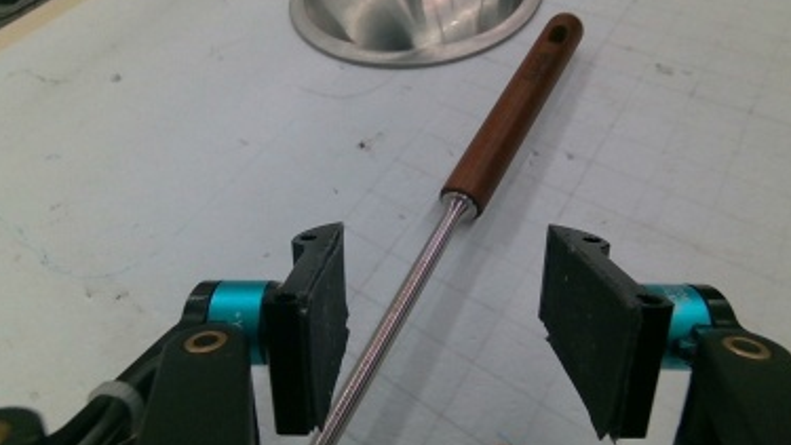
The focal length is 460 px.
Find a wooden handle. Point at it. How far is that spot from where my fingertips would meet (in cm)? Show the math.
Where the fingertips would meet: at (440, 268), depth ≈ 11.4 cm
Wooden handle: at (473, 180), depth ≈ 16.6 cm
Ahead = object depth - fingertip depth = 16.6 - 11.4 = 5.2 cm
Right of the fingertips ≈ 1.7 cm
Down from the fingertips ≈ -2.9 cm
Distance = √(ahead² + right² + down²) = √(5.2² + 1.7² + (-2.9)²) = 6.2 cm
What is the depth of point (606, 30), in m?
0.23
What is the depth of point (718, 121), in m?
0.20
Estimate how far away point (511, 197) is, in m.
0.18
